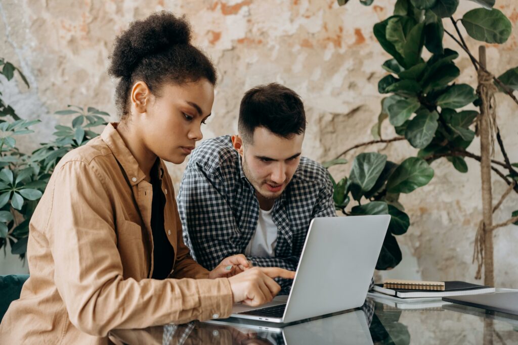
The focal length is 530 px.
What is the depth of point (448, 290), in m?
1.612
